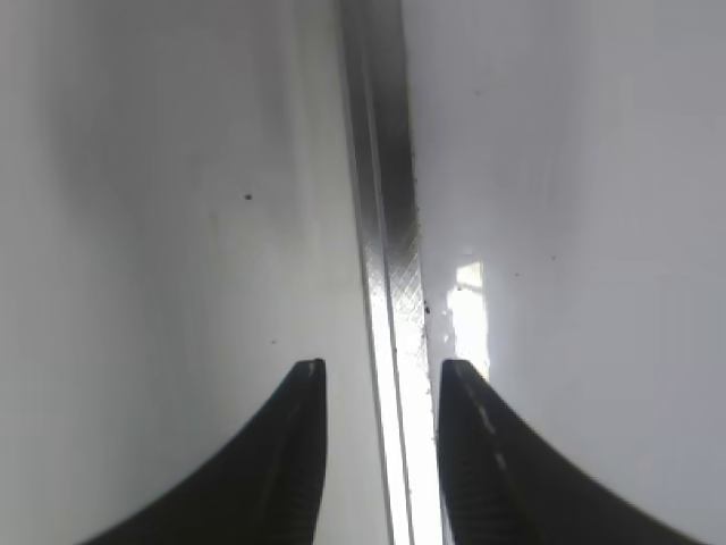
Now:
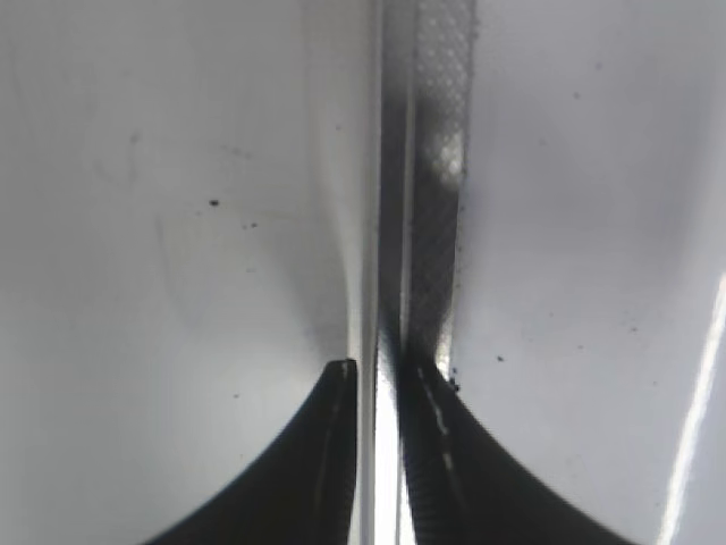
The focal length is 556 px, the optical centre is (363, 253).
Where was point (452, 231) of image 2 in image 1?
[414, 203]
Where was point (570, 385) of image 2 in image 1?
[518, 313]
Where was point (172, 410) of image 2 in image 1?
[235, 353]
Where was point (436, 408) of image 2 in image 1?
on the gripper
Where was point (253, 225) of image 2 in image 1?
[281, 213]
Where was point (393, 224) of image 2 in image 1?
[373, 202]
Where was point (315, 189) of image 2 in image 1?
[319, 183]
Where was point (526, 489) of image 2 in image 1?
on the gripper
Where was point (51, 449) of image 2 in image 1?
[154, 388]
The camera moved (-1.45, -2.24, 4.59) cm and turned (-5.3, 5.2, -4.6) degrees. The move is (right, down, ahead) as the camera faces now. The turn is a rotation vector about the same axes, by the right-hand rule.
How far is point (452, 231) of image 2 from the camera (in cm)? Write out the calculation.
In image 1: (414, 203)
Lens distortion: small
Without the rotation = (414, 203) rotated by (5.3, -5.2, 4.6) degrees = (370, 153)
Shift in x = 370 - 452 = -82 px
Pixels from centre = 370 - 363 = 7 px
Depth = (focal length * move right - pixels from centre * move ahead) / shift = (556 * (-1.45) - 7 * 4.59) / (-82) = (-806.2 - 32.13) / (-82) = -838.33 / (-82) = 10.2 cm
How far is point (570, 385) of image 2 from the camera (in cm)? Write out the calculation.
In image 1: (518, 313)
Lens distortion: small
Without the rotation = (518, 313) rotated by (5.3, -5.2, 4.6) degrees = (461, 271)
Shift in y = 271 - 385 = -114 px
Pixels from centre = 271 - 253 = 18 px
Depth = (focal length * move down - pixels from centre * move ahead) / shift = (556 * (-2.24) - 18 * 4.59) / (-114) = (-1245.44 - 82.62) / (-114) = -1328.06 / (-114) = 11.6 cm
